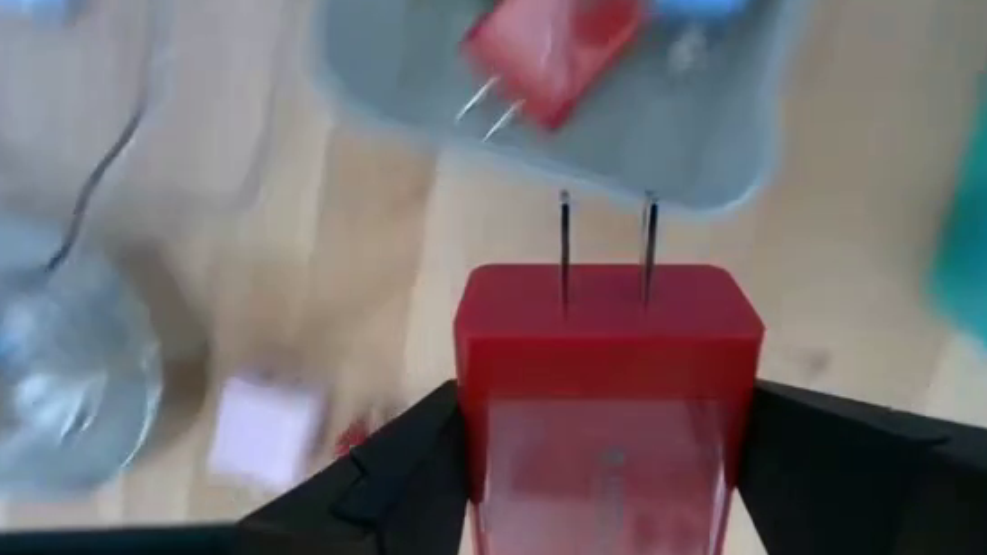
If the image were spun half a turn in its own plane, would the pale pink plug block at pixel (269, 424) lie to the left or right of the red plug block at pixel (609, 379)? Answer: Right
If the camera panned left, would the pale pink plug block at pixel (269, 424)'s distance from the centre of the view grow? Answer: No
